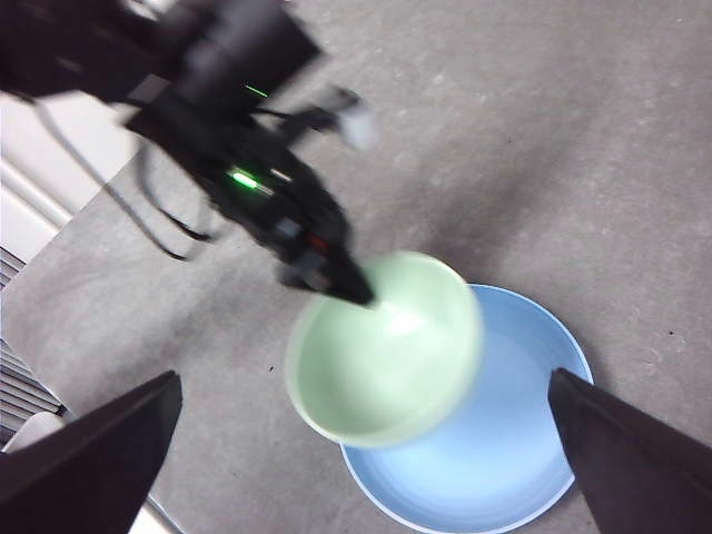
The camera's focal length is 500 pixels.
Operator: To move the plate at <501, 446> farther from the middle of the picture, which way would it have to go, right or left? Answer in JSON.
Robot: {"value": "right"}
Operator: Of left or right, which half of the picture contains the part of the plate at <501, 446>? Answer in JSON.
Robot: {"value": "right"}
